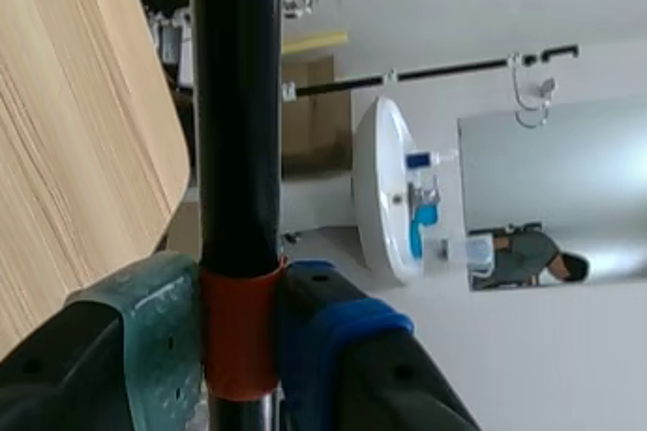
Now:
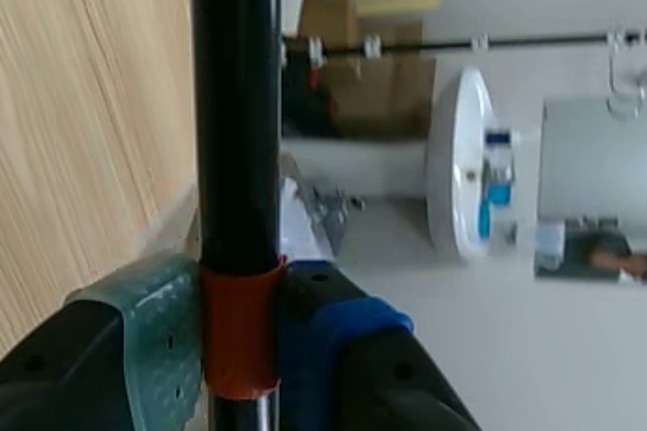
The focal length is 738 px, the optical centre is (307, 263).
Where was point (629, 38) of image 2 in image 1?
[526, 60]
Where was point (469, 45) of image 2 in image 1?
[380, 81]
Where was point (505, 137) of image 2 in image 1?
[425, 159]
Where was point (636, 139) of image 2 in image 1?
[547, 147]
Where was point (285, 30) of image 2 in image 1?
hidden
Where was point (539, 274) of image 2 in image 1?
[473, 285]
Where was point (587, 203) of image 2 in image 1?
[510, 211]
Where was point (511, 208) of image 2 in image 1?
[439, 226]
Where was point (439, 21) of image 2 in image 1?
[349, 60]
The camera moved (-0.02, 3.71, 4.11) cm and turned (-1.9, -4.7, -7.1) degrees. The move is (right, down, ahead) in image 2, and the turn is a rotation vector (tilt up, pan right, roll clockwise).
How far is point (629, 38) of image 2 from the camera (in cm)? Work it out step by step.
Same point in image 1: (526, 60)
Lens distortion: small
Corrected for the turn = (526, 60) rotated by (1.9, 4.7, 7.1) degrees = (622, 61)
Disparity in y = 61 - 38 = 23 px
Pixels from centre = 61 - 263 = -202 px
Depth = (focal length * move down - pixels from centre * move ahead) / disparity = (738 * 3.71 - (-202) * 4.11) / 23 = (2737.98 - (-830.22)) / 23 = 3568.2 / 23 = 155.1 cm
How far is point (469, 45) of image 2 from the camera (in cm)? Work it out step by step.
Same point in image 1: (380, 81)
Lens distortion: small
Corrected for the turn = (380, 81) rotated by (1.9, 4.7, 7.1) degrees = (467, 67)
Disparity in y = 67 - 45 = 22 px
Pixels from centre = 67 - 263 = -196 px
Depth = (focal length * move down - pixels from centre * move ahead) / disparity = (738 * 3.71 - (-196) * 4.11) / 22 = (2737.98 - (-805.56)) / 22 = 3543.54 / 22 = 161.1 cm
